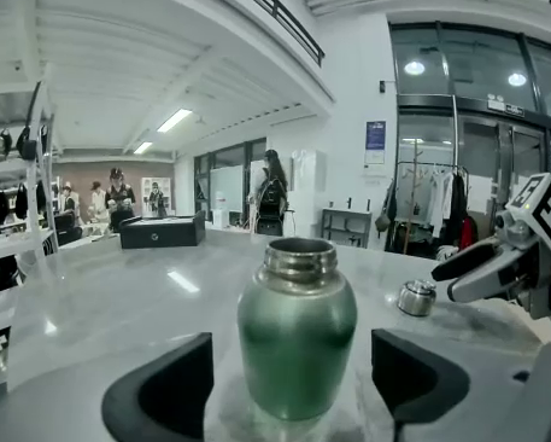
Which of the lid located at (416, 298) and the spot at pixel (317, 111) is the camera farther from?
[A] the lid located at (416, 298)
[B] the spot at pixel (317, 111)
[B] the spot at pixel (317, 111)
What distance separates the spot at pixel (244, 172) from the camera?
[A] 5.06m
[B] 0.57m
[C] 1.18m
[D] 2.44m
[A] 5.06m
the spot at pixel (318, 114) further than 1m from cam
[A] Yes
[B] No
[A] Yes
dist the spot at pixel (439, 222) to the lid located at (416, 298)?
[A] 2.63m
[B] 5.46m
[A] 2.63m
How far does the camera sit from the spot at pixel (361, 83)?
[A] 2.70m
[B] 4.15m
[A] 2.70m
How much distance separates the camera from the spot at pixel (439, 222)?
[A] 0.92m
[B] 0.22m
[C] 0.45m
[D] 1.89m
[D] 1.89m
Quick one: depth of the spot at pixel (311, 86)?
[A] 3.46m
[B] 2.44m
[B] 2.44m
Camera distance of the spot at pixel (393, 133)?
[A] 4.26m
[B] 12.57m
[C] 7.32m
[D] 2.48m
[D] 2.48m
